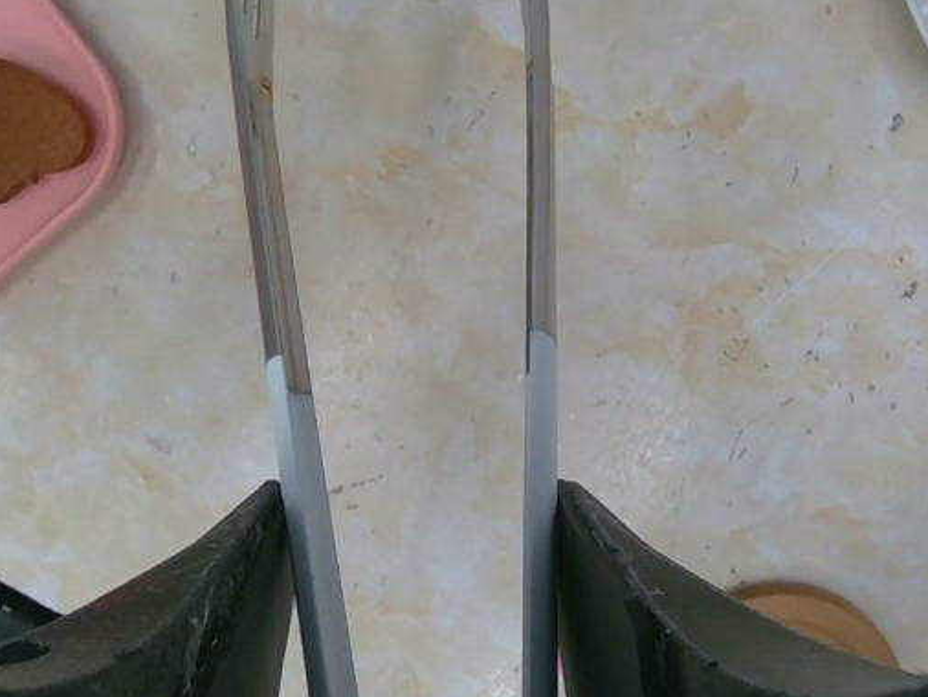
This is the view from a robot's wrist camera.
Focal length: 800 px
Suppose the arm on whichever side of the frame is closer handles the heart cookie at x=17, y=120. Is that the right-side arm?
no

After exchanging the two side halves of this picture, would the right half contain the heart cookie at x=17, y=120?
yes

